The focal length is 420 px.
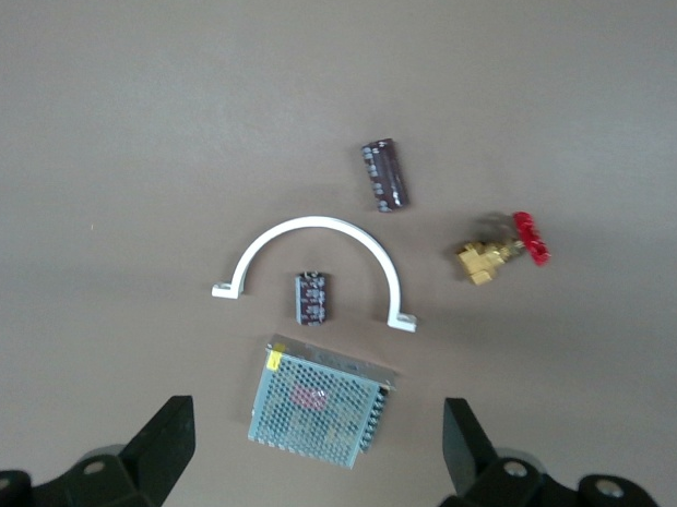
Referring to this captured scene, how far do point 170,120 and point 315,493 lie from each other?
42.2cm

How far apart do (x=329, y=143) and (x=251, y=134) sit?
0.241 feet

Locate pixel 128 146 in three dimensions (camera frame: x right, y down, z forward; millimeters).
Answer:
(-202, -103, 410)

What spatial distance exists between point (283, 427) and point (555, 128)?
384mm

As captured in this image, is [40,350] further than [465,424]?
Yes

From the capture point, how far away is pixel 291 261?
0.42 m

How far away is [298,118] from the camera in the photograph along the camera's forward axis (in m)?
0.39

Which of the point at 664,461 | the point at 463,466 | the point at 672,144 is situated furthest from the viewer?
the point at 664,461

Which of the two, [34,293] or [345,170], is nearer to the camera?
[345,170]

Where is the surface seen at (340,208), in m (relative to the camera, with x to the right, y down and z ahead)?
(0.002, -0.043, 0.408)

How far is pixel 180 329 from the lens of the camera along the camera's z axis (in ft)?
1.45

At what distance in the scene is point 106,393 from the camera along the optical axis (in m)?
0.46

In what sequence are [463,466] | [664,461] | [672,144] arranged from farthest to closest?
[664,461]
[672,144]
[463,466]

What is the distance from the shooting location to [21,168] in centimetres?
42.1

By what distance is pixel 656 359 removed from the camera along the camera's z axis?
413 mm

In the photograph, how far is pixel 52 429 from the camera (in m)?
0.47

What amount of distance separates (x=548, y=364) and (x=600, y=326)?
0.06 metres

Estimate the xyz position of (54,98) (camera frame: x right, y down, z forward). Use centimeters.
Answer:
(-27.1, -14.7, 40.6)

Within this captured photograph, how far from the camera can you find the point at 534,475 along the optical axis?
10.0cm

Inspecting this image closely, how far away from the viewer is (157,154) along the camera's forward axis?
409 millimetres

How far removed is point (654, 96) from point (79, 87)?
52.6 centimetres

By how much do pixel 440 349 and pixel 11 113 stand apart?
479 mm
